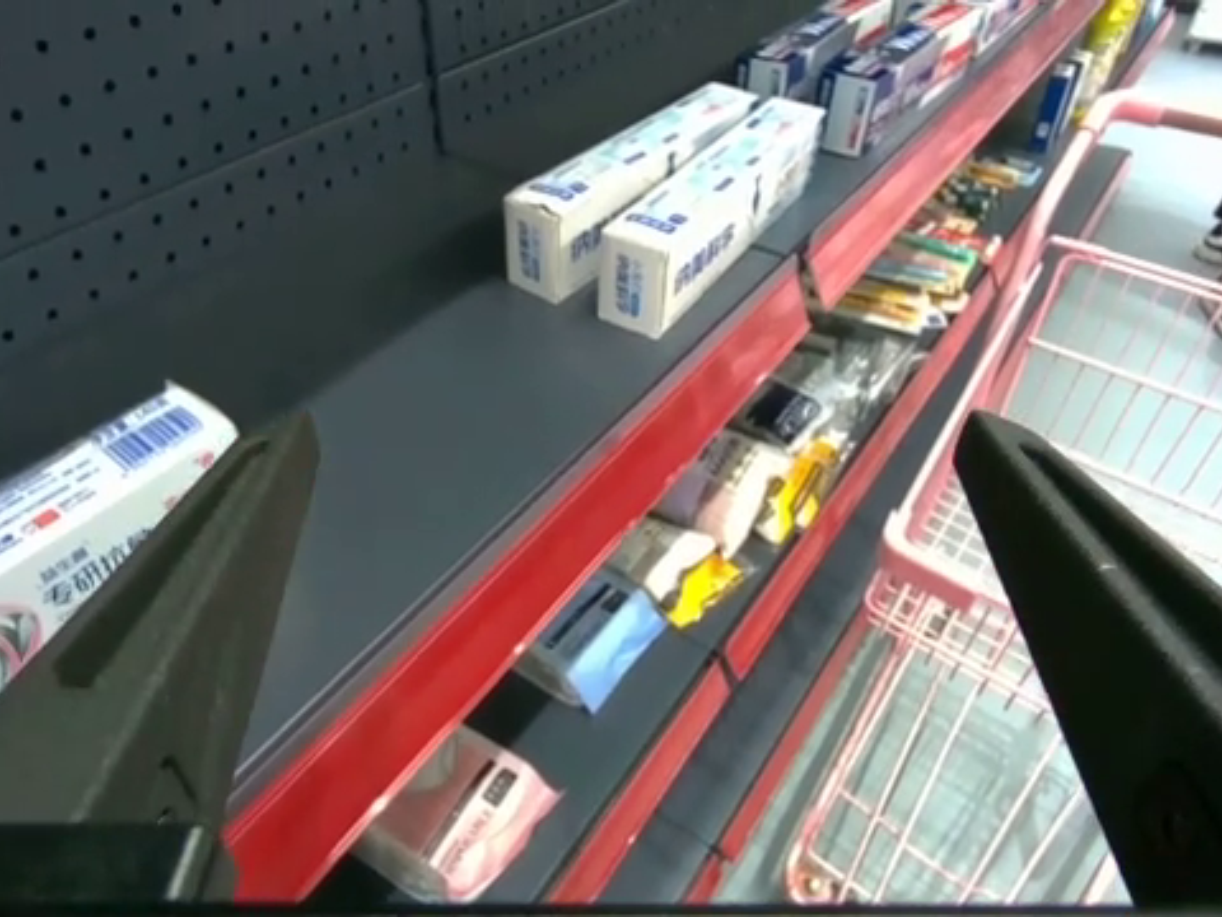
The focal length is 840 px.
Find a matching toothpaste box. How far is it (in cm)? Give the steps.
Location: (607, 627)
Opposite edges: (550, 694), (638, 585)
Apparent span = sqrt((638 - 550)^2 + (694 - 585)^2) = 140 px
Physical span ≈ 12.9 cm
Distance from the camera = focal length * physical span / apparent span = 840 * 12.9 / 140 = 77.4 cm
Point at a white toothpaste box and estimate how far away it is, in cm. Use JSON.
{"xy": [561, 207], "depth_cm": 43.4}
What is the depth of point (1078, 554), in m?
0.10
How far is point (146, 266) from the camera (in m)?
0.49
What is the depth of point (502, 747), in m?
0.73
